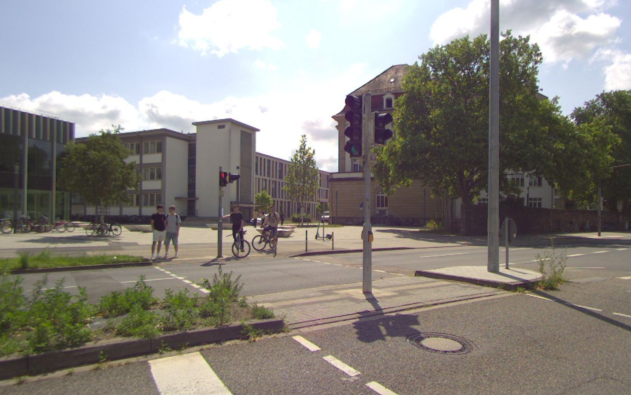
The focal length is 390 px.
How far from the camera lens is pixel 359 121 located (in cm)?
711

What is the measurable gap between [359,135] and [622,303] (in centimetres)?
516

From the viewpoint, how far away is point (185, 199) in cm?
5320

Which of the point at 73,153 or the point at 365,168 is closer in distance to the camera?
the point at 365,168

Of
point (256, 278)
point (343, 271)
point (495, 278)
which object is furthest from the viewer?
point (343, 271)

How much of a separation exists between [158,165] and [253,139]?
42.5 ft

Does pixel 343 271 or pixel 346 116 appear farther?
pixel 343 271

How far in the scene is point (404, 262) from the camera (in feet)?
38.2

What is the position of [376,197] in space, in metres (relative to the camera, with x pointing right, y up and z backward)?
(8.54, 0.04, -54.87)

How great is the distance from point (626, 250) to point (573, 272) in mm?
2720

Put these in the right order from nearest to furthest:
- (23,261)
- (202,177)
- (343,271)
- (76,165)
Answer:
(343,271), (23,261), (76,165), (202,177)

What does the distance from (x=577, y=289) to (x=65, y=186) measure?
24016 millimetres

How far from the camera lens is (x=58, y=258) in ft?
38.0

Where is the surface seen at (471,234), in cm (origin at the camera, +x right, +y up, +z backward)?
(1130, -253, -2807)

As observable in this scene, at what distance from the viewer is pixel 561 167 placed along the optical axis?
27.4 metres

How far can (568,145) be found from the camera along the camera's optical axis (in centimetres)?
2752

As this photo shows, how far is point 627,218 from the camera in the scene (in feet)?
22.2

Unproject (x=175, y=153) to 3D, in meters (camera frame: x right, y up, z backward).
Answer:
(-18.04, 5.48, -51.72)

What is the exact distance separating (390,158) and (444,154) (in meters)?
4.03

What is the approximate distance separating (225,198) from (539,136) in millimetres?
35350

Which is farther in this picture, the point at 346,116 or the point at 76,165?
the point at 76,165

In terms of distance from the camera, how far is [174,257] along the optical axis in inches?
532

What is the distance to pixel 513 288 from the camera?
7125mm
